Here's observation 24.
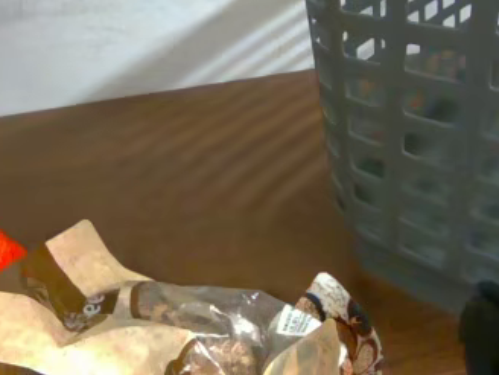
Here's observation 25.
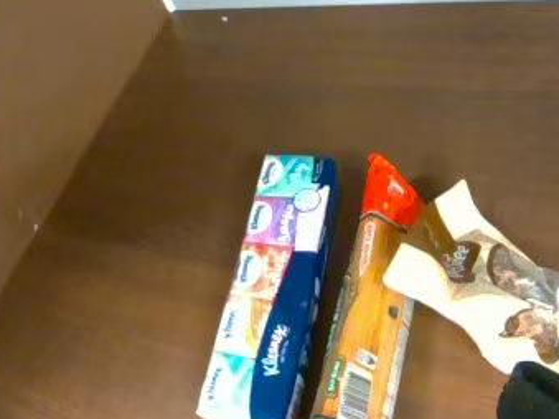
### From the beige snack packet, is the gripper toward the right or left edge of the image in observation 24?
right

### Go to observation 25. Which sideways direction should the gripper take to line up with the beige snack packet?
right

